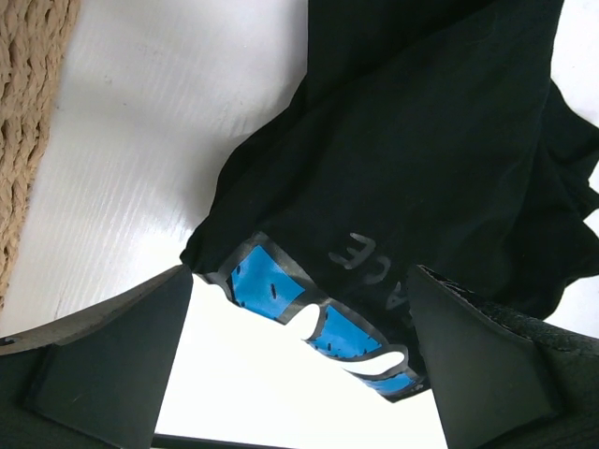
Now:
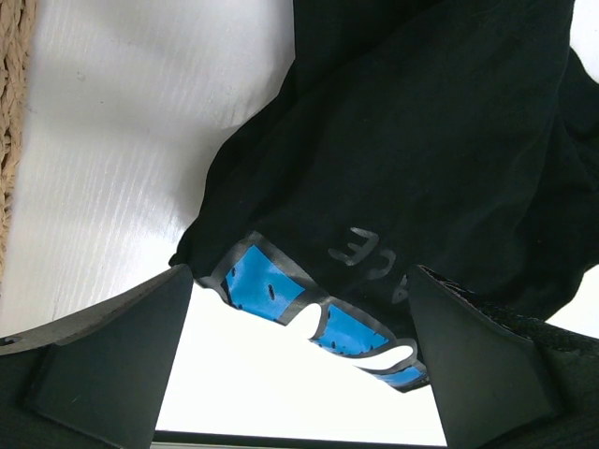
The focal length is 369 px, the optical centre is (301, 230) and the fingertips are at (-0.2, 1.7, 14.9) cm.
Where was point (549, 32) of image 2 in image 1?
[533, 63]
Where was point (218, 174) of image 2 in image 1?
[229, 176]
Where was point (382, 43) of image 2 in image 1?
[386, 64]
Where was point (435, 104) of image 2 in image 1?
[432, 121]
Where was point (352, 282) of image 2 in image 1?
[350, 286]
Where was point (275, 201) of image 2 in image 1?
[282, 204]
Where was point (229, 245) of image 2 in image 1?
[236, 243]
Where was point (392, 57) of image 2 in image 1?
[395, 76]
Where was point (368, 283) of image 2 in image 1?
[364, 288]
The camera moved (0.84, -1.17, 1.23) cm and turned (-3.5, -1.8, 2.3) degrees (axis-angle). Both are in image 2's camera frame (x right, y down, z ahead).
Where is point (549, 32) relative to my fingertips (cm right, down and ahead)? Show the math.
Match in image 1: (533, 63)
Lens distortion: small
Corrected for the turn = (533, 63) rotated by (3.5, 1.8, -2.3) degrees = (549, 21)
Disparity in y = 21 - 32 = -11 px
Pixels from centre = 21 - 230 = -209 px
Depth = (focal length · move down - pixels from centre · move ahead) / disparity = (369 · (-1.17) - (-209) · 1.23) / (-11) = (-431.73 - (-257.07)) / (-11) = -174.66 / (-11) = 15.9 cm
Right of the camera ≈ 10.9 cm
Down from the camera ≈ -8.7 cm
Offset = (right, down, depth) - fingertips = (10.9, -8.7, 15.9) - (-0.2, 1.7, 14.9) = (11.1, -10.4, 1.0) cm
If I closed now, would that point be between the fingertips? no
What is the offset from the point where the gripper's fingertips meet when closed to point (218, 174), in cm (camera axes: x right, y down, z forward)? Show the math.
Match in image 1: (229, 176)
Lens distortion: small
Corrected for the turn = (229, 176) rotated by (3.5, 1.8, -2.3) degrees = (238, 156)
Disparity in x = 238 - 218 = 20 px
Pixels from centre = 238 - 301 = -63 px
Depth = (focal length · move right - pixels from centre · move ahead) / disparity = (369 · 0.84 - (-63) · 1.23) / 20 = (309.96 - (-77.49)) / 20 = 387.45 / 20 = 19.4 cm
Right of the camera = (x - centre x) · depth / focal length = (218 - 301) · 19.4 / 369 = -4.4 cm
Down from the camera = (y - centre y) · depth / focal length = (174 - 230) · 19.4 / 369 = -2.9 cm
Offset = (right, down, depth) - fingertips = (-4.4, -2.9, 19.4) - (-0.2, 1.7, 14.9) = (-4.2, -4.6, 4.5) cm
If I closed now, would that point be between the fingertips? no
